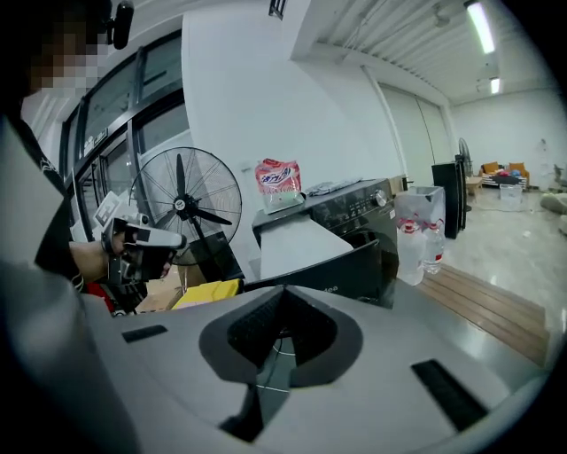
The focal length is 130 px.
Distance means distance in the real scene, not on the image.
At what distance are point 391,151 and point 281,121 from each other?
1.460 metres

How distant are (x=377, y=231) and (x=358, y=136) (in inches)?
52.32

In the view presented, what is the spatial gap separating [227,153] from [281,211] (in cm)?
87.7

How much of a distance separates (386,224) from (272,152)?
1.029m

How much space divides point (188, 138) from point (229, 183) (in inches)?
41.15

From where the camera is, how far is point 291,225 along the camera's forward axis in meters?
0.440

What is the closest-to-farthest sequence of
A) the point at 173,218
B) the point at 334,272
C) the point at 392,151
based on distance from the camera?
the point at 334,272 → the point at 173,218 → the point at 392,151

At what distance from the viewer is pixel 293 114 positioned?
1069 mm

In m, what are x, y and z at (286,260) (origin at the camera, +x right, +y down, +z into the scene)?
(0.003, 0.074, 0.259)

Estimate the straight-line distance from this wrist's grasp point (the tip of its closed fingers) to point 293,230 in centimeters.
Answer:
28.9

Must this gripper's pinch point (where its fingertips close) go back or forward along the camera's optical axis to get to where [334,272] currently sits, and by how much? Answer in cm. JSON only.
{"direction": "forward", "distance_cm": 7.0}

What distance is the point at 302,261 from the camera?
9.51 inches

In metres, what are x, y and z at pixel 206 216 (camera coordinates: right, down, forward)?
(-0.522, -0.042, 0.817)

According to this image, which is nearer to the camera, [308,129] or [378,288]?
[378,288]

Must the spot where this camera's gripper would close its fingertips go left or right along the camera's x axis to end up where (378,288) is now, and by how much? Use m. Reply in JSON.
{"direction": "right", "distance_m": 0.172}

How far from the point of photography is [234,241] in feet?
3.823

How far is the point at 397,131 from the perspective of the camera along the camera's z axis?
1313mm

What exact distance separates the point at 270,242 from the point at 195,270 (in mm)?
1262

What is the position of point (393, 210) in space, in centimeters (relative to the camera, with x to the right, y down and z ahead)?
(48.8, -5.6, 50.4)

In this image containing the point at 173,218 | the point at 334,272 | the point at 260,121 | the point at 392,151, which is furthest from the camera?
the point at 392,151

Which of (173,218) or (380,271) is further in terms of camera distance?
(173,218)

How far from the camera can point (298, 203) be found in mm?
554

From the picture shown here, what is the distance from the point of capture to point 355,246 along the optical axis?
1.429ft

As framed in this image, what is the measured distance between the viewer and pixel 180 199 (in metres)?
0.731

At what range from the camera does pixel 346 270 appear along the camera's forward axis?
0.585 feet

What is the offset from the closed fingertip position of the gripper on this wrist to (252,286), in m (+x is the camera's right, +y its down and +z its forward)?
(-0.036, 0.031, 0.058)
